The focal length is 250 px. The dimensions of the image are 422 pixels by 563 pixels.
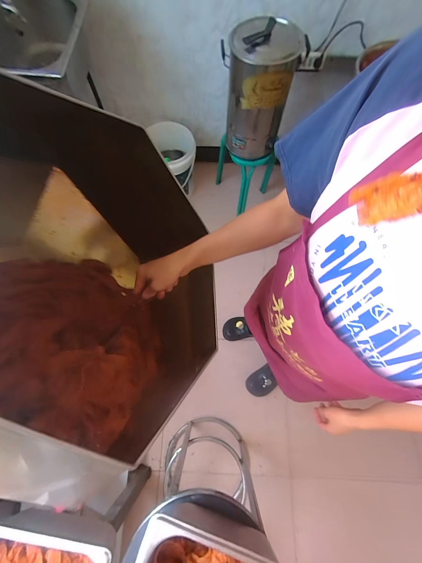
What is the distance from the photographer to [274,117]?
95.7cm

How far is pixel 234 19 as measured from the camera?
0.89 m

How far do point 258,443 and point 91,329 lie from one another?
98.2cm

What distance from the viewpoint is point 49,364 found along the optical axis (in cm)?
38.8

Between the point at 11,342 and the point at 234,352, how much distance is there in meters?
1.01

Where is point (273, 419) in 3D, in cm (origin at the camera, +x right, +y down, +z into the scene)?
(29.0, 63.5, 113.8)

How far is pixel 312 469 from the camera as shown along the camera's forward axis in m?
1.05

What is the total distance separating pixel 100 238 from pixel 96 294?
15.1 cm

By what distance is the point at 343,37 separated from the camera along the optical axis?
0.96 m

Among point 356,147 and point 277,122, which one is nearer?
point 356,147

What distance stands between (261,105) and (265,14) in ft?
0.91

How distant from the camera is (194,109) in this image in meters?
1.29

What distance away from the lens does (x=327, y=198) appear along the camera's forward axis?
0.28 metres

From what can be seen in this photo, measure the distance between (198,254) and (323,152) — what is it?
0.749ft

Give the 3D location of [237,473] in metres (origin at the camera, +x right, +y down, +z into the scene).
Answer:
(0.120, 0.854, 1.097)

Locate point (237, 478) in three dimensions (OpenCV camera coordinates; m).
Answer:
(0.117, 0.869, 1.090)

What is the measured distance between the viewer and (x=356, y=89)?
0.856 feet

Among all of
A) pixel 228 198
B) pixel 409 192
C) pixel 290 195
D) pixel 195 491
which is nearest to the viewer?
pixel 409 192

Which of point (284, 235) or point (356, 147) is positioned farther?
point (284, 235)

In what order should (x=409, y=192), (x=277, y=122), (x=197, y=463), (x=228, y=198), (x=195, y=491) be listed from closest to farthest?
(x=409, y=192) → (x=195, y=491) → (x=277, y=122) → (x=197, y=463) → (x=228, y=198)

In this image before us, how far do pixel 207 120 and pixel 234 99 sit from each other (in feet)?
1.17

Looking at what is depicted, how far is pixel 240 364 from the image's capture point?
1243 mm
